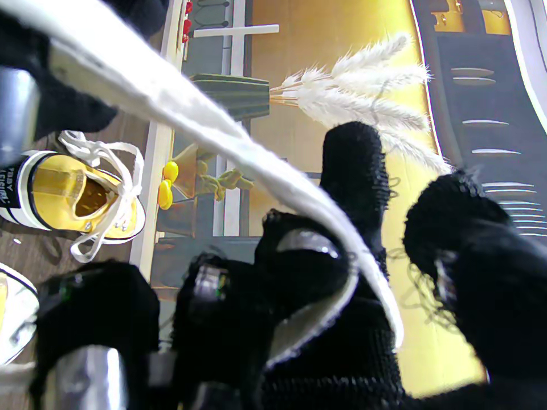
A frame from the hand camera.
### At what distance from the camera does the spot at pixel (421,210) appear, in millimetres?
Approx. 79 mm

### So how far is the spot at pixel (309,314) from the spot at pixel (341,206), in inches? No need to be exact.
Approx. 1 in

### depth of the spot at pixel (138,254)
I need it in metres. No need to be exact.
Approx. 0.48 m

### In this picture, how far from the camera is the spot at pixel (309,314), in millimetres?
Approx. 70 mm

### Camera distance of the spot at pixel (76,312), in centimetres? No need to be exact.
Approx. 5 cm

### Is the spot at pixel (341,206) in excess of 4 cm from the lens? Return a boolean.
True

